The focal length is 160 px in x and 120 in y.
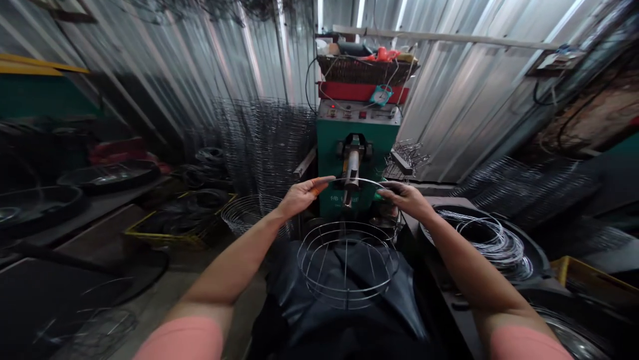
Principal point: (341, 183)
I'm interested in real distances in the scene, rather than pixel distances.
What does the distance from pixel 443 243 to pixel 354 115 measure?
64.8 centimetres

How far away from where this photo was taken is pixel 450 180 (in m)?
1.68

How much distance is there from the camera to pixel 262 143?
0.80 metres

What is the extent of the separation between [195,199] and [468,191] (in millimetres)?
2000

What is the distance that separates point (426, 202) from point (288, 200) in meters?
0.26

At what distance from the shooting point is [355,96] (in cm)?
63.6

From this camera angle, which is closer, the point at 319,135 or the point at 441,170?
the point at 319,135

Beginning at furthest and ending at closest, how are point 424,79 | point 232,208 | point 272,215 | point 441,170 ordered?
point 441,170, point 424,79, point 232,208, point 272,215

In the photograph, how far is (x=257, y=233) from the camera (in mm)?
277

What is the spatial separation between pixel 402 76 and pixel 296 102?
0.77 m

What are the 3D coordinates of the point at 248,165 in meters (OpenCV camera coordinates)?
(-0.616, -0.154, 1.043)

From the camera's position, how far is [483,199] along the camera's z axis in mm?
1099

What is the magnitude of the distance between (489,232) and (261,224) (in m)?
0.83

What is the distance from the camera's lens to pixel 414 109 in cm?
112.6

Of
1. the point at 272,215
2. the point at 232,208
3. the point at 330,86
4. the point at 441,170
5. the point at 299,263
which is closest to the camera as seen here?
the point at 272,215

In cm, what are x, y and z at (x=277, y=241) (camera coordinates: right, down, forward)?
(-31.6, 38.0, 78.1)

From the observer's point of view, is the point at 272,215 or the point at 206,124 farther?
the point at 206,124

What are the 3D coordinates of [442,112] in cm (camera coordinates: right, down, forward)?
(73.2, -68.1, 114.6)

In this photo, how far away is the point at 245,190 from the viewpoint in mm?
1175

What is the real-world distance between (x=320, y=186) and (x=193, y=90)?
1506 mm

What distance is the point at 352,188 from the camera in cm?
94.3

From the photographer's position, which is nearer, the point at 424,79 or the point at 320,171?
the point at 320,171

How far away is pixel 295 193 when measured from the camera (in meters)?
0.31
